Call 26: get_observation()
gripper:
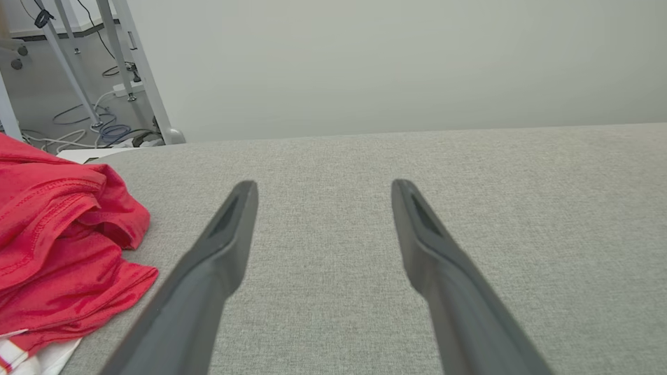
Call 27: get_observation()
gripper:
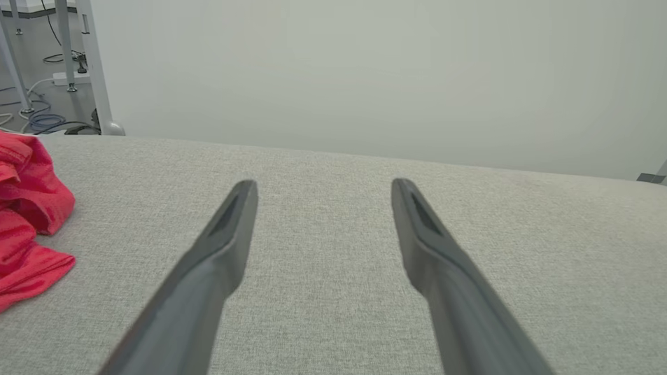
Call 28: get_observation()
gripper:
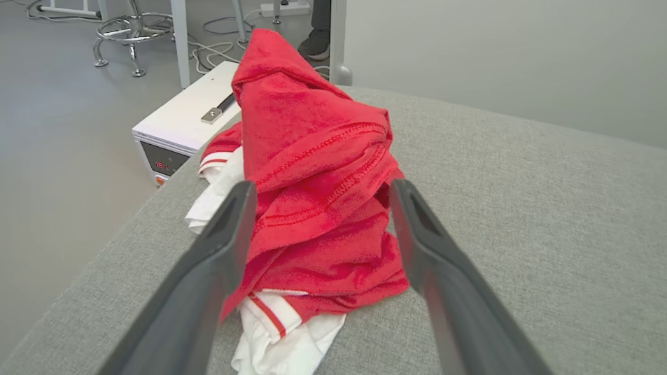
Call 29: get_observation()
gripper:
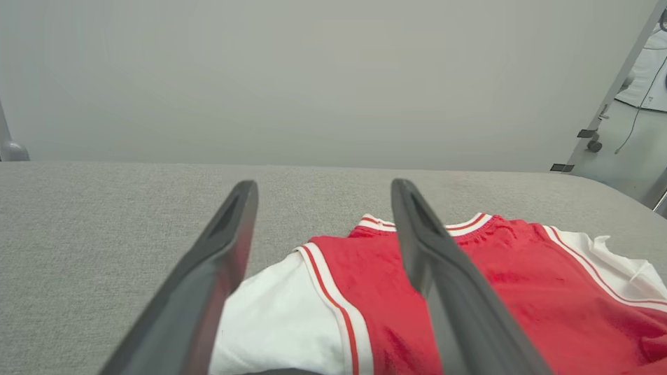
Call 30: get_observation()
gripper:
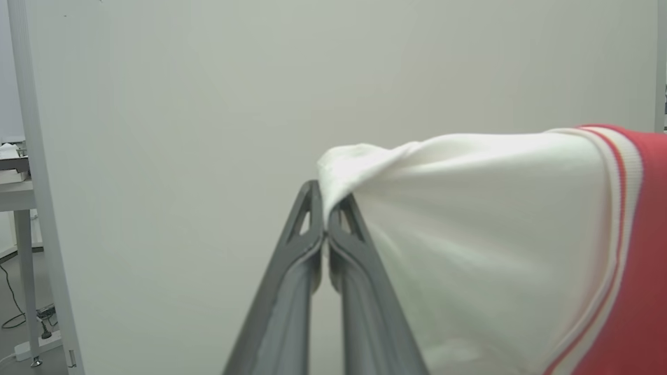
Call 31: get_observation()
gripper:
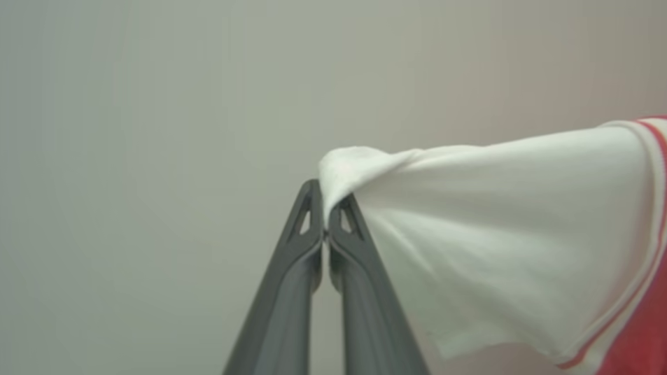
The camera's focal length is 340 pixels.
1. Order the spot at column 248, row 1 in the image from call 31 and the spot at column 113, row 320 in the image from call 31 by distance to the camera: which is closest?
The spot at column 248, row 1 in the image from call 31
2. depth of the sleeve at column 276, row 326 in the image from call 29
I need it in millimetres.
218 mm
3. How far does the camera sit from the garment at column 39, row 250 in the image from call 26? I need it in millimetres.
218 mm
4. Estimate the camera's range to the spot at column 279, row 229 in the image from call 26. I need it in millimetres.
315 mm
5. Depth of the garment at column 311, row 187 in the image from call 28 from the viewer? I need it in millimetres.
198 mm
